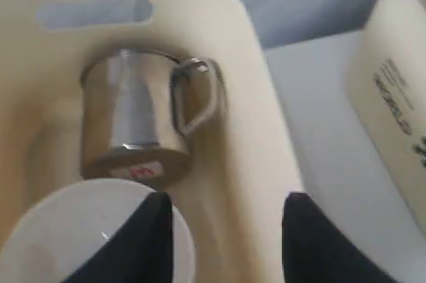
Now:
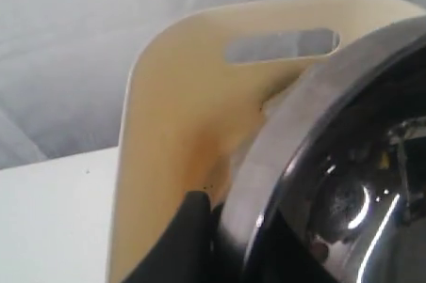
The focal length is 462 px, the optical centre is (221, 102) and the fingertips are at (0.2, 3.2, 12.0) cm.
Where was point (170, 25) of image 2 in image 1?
out of view
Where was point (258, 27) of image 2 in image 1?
out of view
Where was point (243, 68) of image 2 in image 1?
[61, 33]
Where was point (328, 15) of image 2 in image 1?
out of view
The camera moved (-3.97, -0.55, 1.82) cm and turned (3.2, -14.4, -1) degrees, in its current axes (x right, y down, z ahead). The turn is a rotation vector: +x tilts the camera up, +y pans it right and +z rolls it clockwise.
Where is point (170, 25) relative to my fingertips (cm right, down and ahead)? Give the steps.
Same point in image 1: out of view, so can't triangulate
Depth by eye ~ 26.5 cm
Right of the camera = (x - centre x) * depth / focal length = (170 - 221) * 26.5 / 462 = -2.9 cm
Down from the camera = (y - centre y) * depth / focal length = (25 - 102) * 26.5 / 462 = -4.4 cm
Offset = (right, down, depth) - fingertips = (-2.9, -4.4, 26.5) - (0.2, 3.2, 12.0) = (-3.1, -7.6, 14.5) cm
Between the fingers? no
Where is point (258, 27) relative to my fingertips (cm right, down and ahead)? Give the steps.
Same point in image 1: out of view, so can't triangulate
Depth by eye ~ 28.8 cm
Right of the camera = (x - centre x) * depth / focal length = (258 - 221) * 28.8 / 462 = 2.3 cm
Down from the camera = (y - centre y) * depth / focal length = (27 - 102) * 28.8 / 462 = -4.7 cm
Offset = (right, down, depth) - fingertips = (2.3, -4.7, 28.8) - (0.2, 3.2, 12.0) = (2.1, -7.9, 16.8) cm
Between the fingers? no
